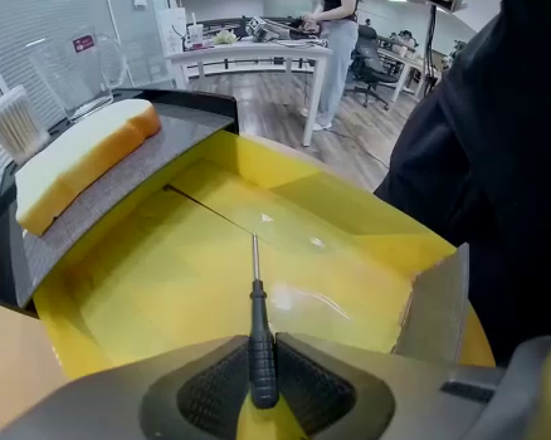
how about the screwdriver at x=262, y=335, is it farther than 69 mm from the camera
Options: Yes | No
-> Yes
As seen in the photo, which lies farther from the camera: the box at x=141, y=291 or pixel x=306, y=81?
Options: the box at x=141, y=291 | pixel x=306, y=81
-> pixel x=306, y=81
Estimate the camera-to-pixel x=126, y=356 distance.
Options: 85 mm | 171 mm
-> 85 mm
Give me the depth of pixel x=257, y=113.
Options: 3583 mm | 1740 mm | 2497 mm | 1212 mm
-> 1740 mm
